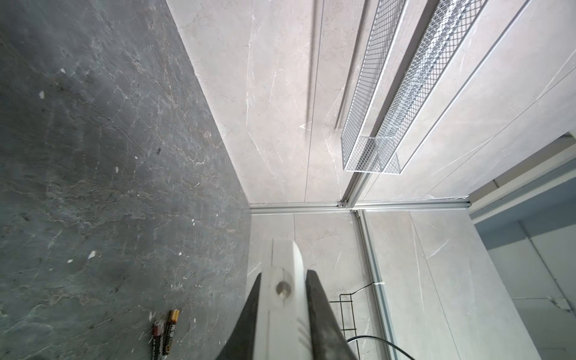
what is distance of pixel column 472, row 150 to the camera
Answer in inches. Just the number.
23.8
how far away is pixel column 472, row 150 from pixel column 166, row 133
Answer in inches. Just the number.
31.3
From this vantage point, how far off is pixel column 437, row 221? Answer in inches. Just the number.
34.3
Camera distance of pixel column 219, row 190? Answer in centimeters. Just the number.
45.7
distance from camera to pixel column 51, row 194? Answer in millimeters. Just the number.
136
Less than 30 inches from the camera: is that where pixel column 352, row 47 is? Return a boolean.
True
